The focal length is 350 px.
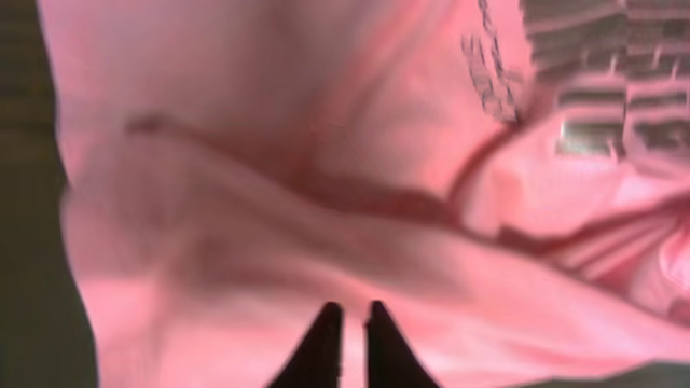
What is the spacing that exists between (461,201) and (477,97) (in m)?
0.06

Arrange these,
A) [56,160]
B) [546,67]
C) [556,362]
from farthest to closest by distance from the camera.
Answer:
[546,67] > [556,362] > [56,160]

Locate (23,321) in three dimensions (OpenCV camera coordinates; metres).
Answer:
(-0.138, 0.054, 0.148)

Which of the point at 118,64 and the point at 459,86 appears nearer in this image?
the point at 118,64

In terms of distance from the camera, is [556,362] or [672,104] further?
[672,104]

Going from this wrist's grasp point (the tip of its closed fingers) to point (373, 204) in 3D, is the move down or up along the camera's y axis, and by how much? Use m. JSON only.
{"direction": "up", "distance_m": 0.029}

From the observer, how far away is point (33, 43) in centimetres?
15.3

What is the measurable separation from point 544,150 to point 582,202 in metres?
0.04

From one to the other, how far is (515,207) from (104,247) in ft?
0.64

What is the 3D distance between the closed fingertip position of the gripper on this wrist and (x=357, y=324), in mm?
70

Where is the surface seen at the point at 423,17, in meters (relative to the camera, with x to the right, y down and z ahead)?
(0.040, -0.093, 0.183)

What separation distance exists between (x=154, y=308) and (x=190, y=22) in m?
0.13

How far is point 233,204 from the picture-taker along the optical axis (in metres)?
0.16

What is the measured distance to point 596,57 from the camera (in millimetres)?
196

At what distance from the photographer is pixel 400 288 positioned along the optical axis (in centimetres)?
16.9

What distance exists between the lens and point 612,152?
7.22 inches

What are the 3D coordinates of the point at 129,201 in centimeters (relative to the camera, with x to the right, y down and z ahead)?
(-9.7, 0.3, 15.4)

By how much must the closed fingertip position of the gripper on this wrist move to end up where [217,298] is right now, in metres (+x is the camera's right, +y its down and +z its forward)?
(-0.054, 0.010, 0.052)

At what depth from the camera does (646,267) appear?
0.19m

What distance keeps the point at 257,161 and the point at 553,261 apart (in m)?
0.16

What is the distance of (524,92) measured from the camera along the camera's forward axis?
0.623 ft

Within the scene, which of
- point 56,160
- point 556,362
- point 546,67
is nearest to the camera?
point 56,160

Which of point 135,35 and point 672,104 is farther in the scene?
point 672,104

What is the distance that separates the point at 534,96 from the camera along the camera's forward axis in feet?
0.62

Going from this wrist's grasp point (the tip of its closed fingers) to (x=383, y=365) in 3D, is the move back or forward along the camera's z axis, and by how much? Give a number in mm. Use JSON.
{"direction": "back", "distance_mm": 34}

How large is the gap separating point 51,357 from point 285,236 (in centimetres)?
11.2

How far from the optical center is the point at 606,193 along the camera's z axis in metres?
0.19
